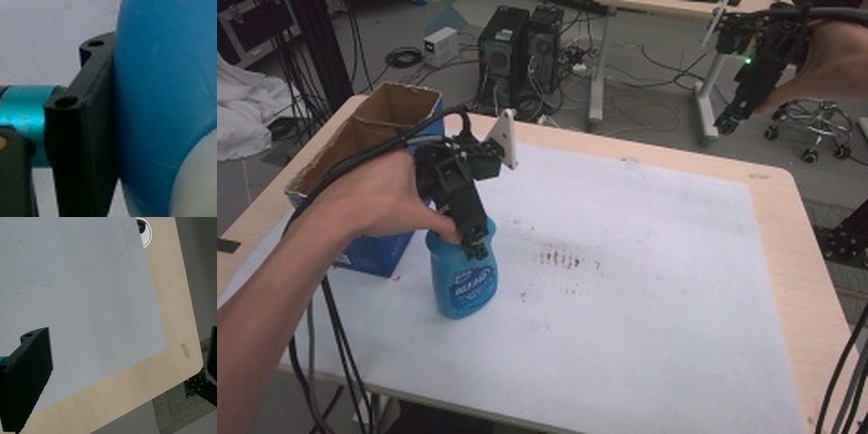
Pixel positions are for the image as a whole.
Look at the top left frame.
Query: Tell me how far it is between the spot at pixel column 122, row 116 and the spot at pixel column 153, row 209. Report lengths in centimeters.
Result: From the spot at pixel column 122, row 116 to the spot at pixel column 153, row 209 it is 2.0 centimeters.
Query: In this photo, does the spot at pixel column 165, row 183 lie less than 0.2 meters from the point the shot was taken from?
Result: Yes
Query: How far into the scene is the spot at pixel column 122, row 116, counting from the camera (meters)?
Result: The spot at pixel column 122, row 116 is at a depth of 0.094 meters.
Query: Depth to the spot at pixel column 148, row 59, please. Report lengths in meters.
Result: The spot at pixel column 148, row 59 appears at a camera distance of 0.087 meters.
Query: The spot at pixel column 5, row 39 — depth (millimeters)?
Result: The range from the camera to the spot at pixel column 5, row 39 is 247 millimeters.
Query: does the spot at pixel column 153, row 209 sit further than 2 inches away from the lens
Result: Yes
